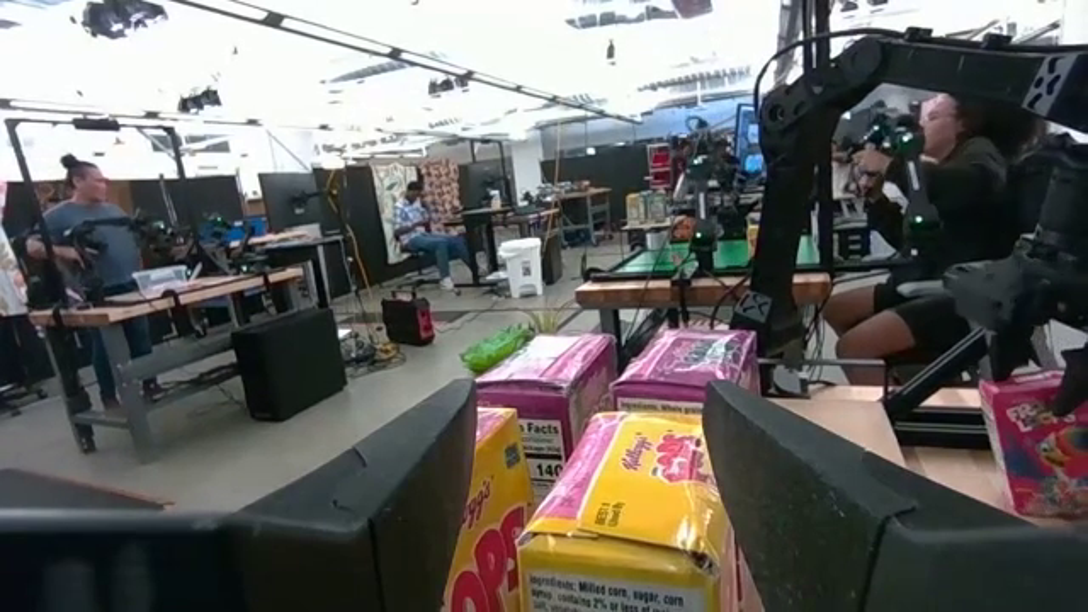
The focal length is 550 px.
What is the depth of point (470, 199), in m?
5.727
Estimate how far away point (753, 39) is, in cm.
504.7
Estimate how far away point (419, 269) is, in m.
5.799
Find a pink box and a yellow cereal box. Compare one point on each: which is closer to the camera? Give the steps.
Pink box: pixel (1037, 441), depth ≈ 46.8 cm
Yellow cereal box: pixel (624, 544), depth ≈ 11.3 cm
Depths: 11.3 < 46.8
Answer: yellow cereal box
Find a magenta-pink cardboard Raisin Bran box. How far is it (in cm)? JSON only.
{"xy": [549, 381], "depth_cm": 23.6}
